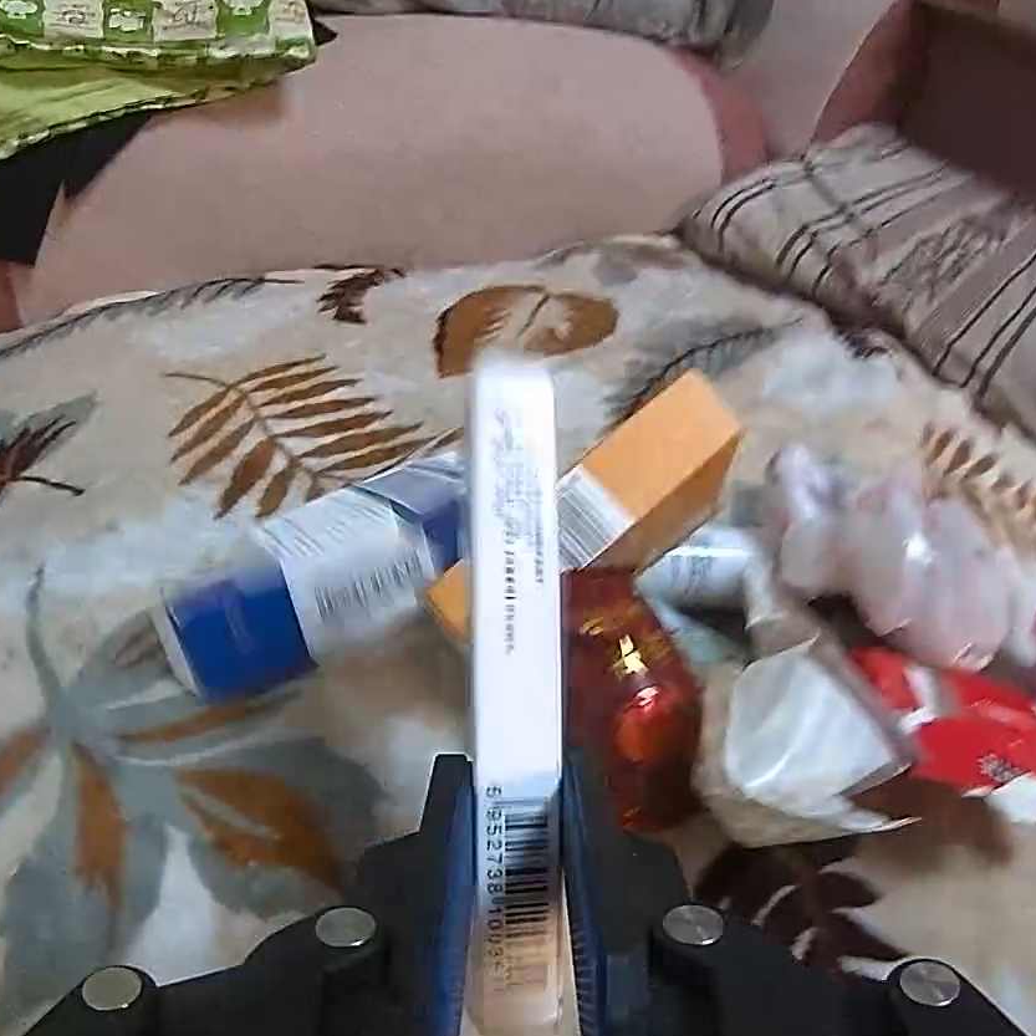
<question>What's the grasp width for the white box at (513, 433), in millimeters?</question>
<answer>14 mm</answer>
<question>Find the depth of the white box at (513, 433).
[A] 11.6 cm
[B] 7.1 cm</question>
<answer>[A] 11.6 cm</answer>
